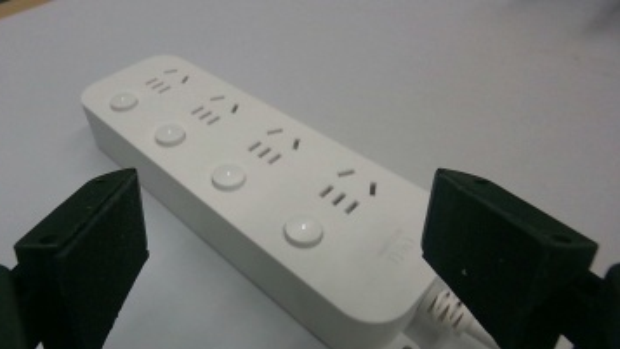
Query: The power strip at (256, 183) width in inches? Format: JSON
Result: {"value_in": 3.0}
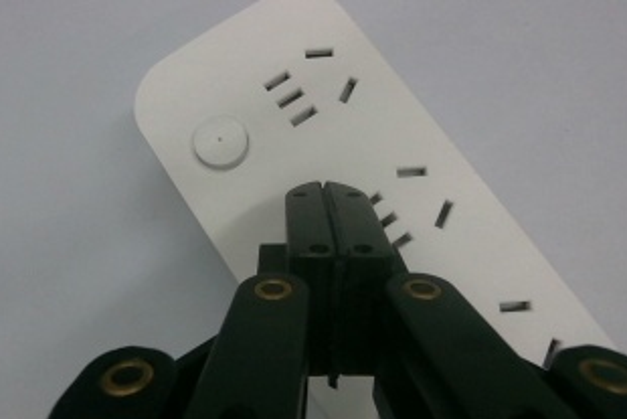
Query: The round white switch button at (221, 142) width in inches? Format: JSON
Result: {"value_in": 0.6}
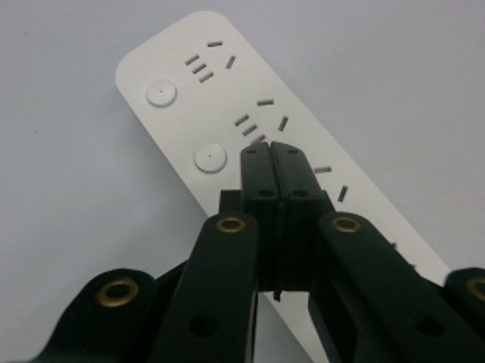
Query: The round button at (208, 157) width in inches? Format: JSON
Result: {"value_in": 0.5}
